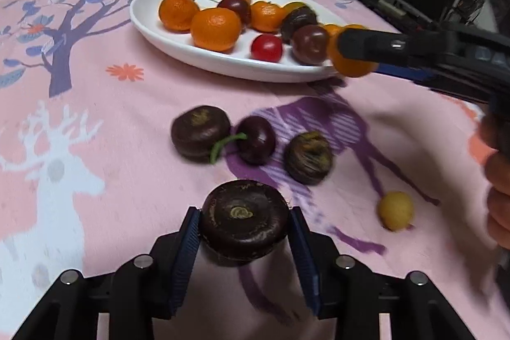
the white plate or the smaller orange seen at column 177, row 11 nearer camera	the white plate
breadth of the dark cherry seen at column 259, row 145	0.9 inches
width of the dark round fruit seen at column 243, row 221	1.5 inches
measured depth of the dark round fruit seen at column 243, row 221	4.2 inches
